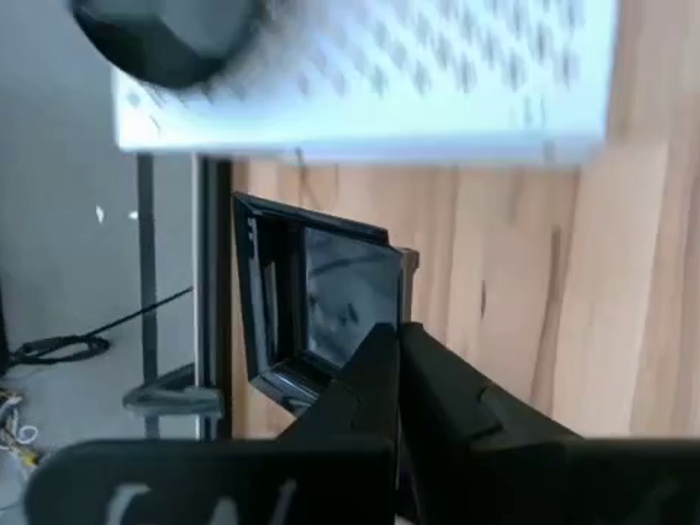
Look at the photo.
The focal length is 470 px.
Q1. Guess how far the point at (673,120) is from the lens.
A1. 24.2 centimetres or so.

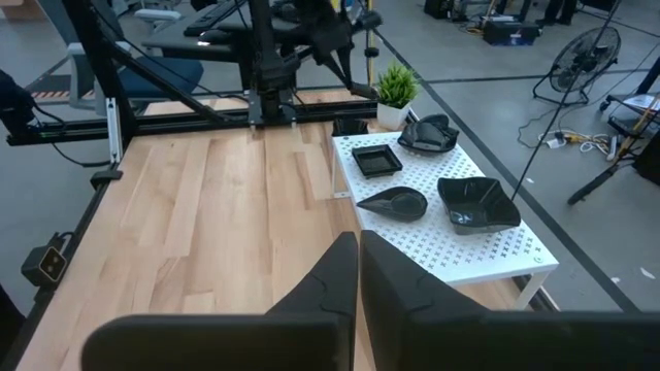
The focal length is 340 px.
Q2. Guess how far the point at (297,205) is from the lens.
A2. 66.4 centimetres or so.

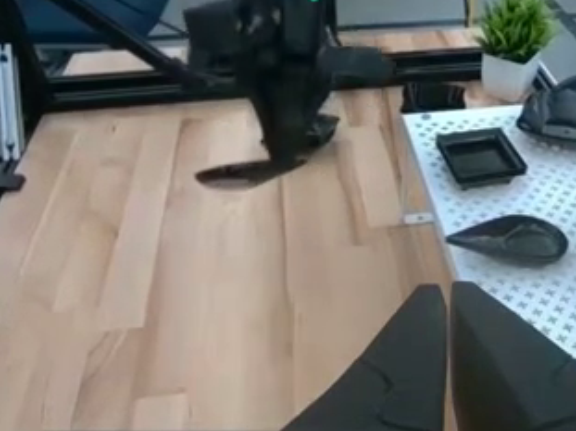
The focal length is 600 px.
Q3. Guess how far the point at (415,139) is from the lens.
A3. 55.8 centimetres or so.

